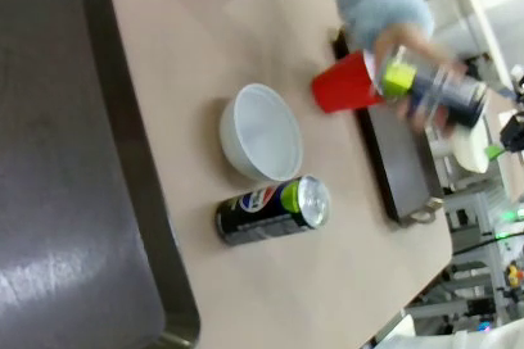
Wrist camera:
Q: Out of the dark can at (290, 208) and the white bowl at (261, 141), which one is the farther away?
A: the white bowl
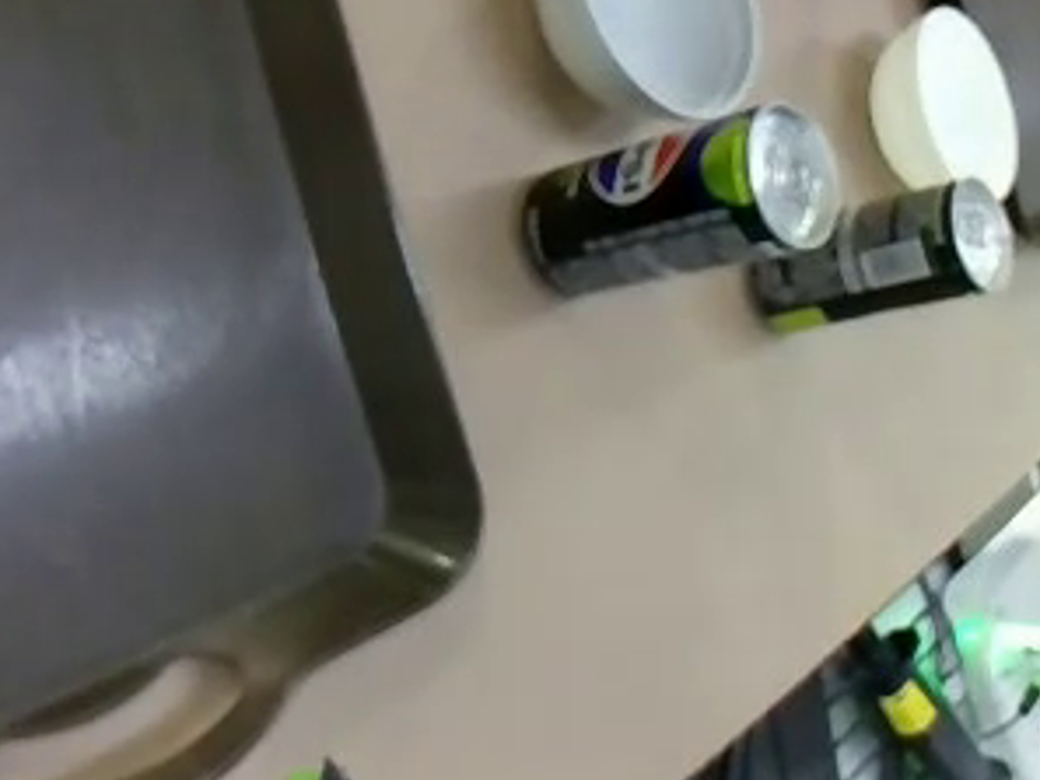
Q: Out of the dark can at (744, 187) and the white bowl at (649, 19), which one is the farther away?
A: the white bowl
